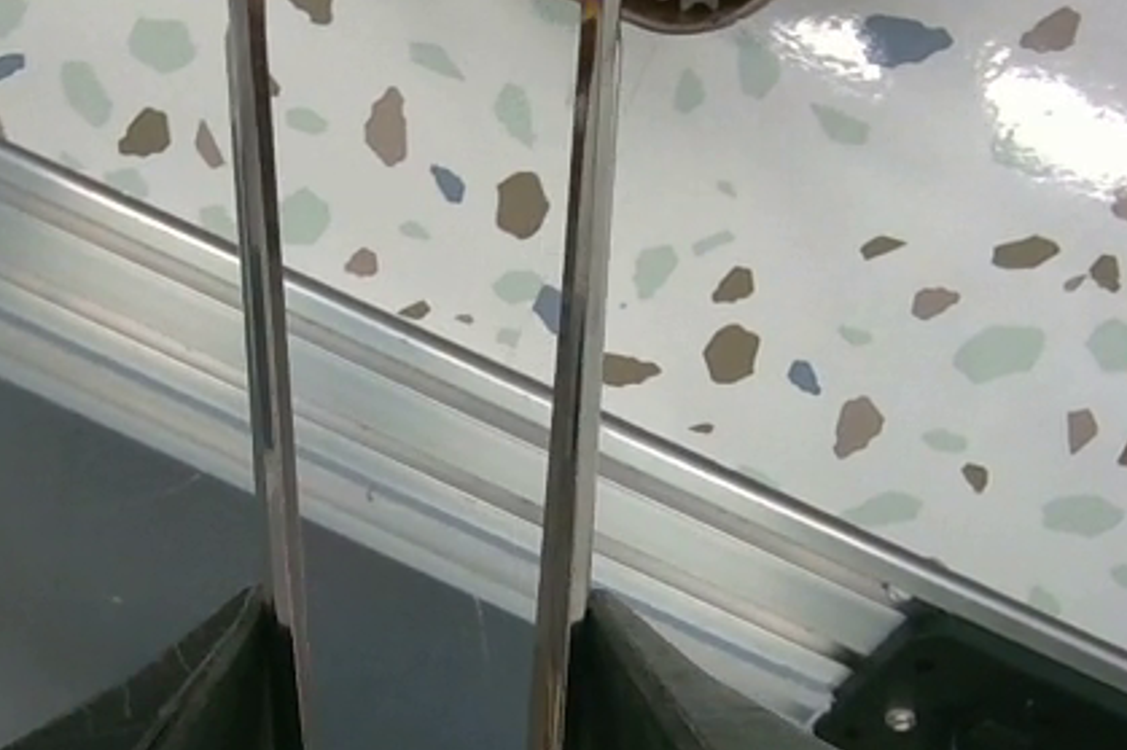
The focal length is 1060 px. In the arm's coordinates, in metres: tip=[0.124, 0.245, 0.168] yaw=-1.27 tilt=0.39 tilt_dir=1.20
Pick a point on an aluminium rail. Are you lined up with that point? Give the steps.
Aluminium rail: pixel (445, 404)
Going straight down, the gripper lands at: (623, 200)
Offset right in the picture ≈ -0.049 m
Offset up in the picture ≈ -0.073 m
Picture right, in the arm's axes = (cos(yaw), sin(yaw)) = (cos(-1.27), sin(-1.27)) = (0.296, -0.955)
Picture up, in the arm's axes = (-sin(yaw), cos(yaw)) = (0.955, 0.296)
Move = offset right × picture right + offset up × picture up = -0.049 × (0.296, -0.955) + (-0.073) × (0.955, 0.296) = (-0.084, 0.025) m
Goal = tip + move = (0.124, 0.245) + (-0.084, 0.025) = (0.040, 0.270) m
Distance to move = √((-0.084)² + 0.025²) = 0.088 m
Lined up (within 0.02 m)? 0.088 ≥ 0.02, so no
